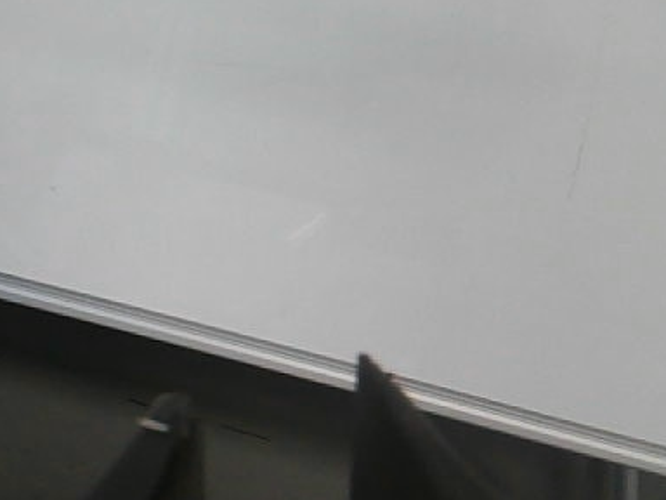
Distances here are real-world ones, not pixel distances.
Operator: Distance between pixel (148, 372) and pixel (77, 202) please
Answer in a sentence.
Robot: The 3D distance between pixel (148, 372) and pixel (77, 202) comes to 0.786 m.
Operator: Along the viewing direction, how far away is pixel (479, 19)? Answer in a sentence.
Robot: Seen from the camera, pixel (479, 19) lies at a depth of 0.390 m.
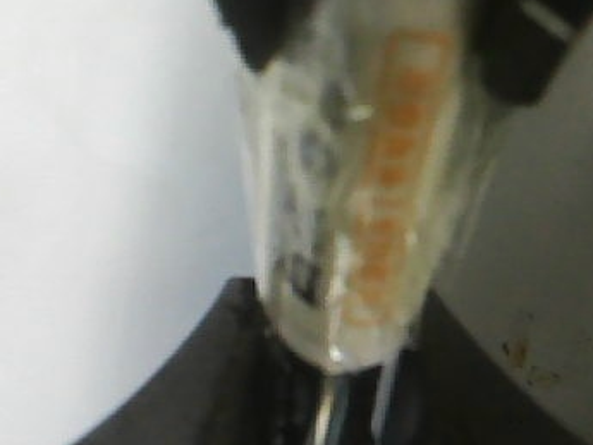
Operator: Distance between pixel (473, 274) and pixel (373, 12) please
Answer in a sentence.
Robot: The 3D distance between pixel (473, 274) and pixel (373, 12) comes to 1.031 m.
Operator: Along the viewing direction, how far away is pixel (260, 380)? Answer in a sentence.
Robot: Seen from the camera, pixel (260, 380) lies at a depth of 0.105 m.
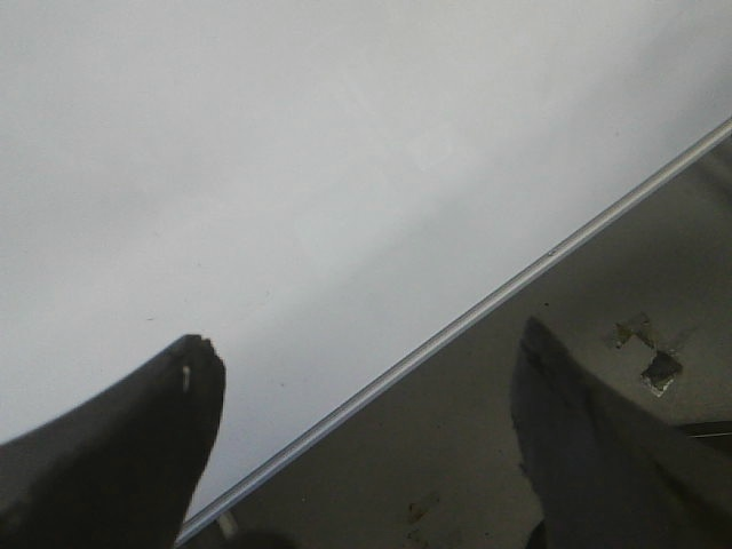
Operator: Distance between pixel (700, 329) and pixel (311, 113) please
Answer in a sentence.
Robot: The 3D distance between pixel (700, 329) and pixel (311, 113) comes to 1.040 m.
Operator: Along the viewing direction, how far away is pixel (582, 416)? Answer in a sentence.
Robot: Seen from the camera, pixel (582, 416) lies at a depth of 0.087 m.
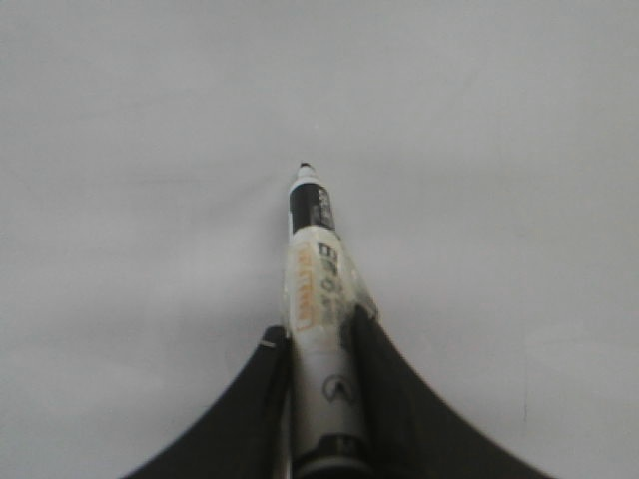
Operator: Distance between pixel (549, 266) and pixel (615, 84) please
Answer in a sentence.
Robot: The 3D distance between pixel (549, 266) and pixel (615, 84) comes to 0.081 m.
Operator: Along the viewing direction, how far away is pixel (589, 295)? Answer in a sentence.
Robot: Seen from the camera, pixel (589, 295) lies at a depth of 0.231 m.
